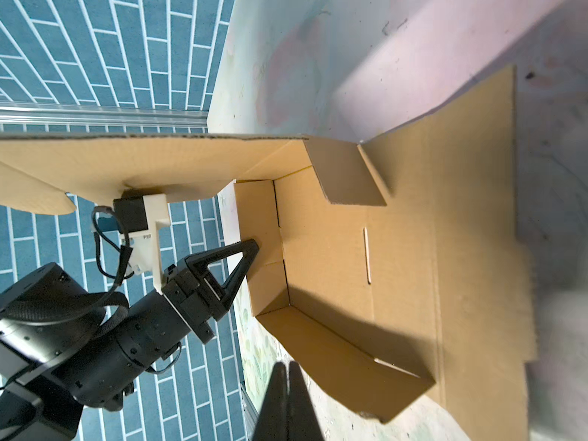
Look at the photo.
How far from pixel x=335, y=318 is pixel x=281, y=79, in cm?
24.0 cm

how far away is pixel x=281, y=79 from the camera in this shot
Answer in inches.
11.1 in

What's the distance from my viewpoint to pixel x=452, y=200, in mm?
131 mm

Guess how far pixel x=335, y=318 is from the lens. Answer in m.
0.234 m

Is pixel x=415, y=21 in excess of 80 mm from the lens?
Yes

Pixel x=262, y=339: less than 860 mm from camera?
Yes

